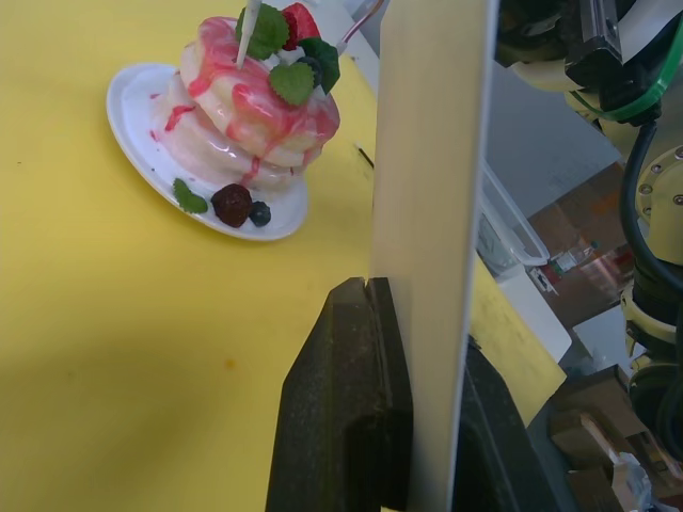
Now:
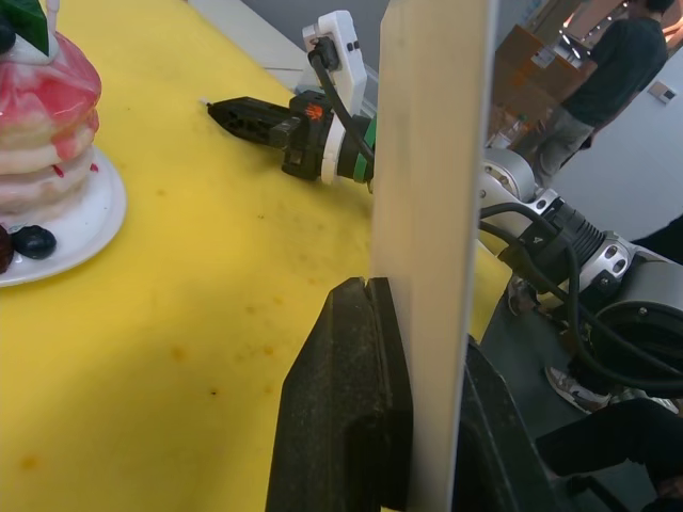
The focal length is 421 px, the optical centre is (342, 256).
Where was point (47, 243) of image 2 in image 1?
[266, 217]
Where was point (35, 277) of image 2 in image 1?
[253, 238]
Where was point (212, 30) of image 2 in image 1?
[368, 92]
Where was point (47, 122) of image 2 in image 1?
[312, 138]
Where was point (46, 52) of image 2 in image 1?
[326, 95]
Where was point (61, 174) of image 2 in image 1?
[292, 174]
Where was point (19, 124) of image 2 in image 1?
[300, 135]
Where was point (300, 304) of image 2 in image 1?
hidden
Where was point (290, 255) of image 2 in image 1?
hidden
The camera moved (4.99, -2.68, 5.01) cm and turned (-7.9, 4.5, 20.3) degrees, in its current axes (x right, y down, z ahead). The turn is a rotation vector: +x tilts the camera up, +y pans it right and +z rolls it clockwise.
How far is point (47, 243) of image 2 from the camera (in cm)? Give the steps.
Match in image 1: (266, 217)
Lens distortion: small
Corrected for the turn = (266, 217) rotated by (7.9, -4.5, -20.3) degrees = (211, 193)
Parallax in x = 211 - 47 = 164 px
Pixels from centre = 211 - 342 = -131 px
Depth = (focal length × move right - pixels from centre × move ahead) / parallax = (421 × 4.99 - (-131) × 5.01) / 164 = (2100.79 - (-656.31)) / 164 = 2757.1 / 164 = 16.8 cm
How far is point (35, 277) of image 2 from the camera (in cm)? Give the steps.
Match in image 1: (253, 238)
Lens distortion: small
Corrected for the turn = (253, 238) rotated by (7.9, -4.5, -20.3) degrees = (206, 219)
Parallax in x = 206 - 35 = 171 px
Pixels from centre = 206 - 342 = -136 px
Depth = (focal length × move right - pixels from centre × move ahead) / parallax = (421 × 4.99 - (-136) × 5.01) / 171 = (2100.79 - (-681.36)) / 171 = 2782.15 / 171 = 16.3 cm
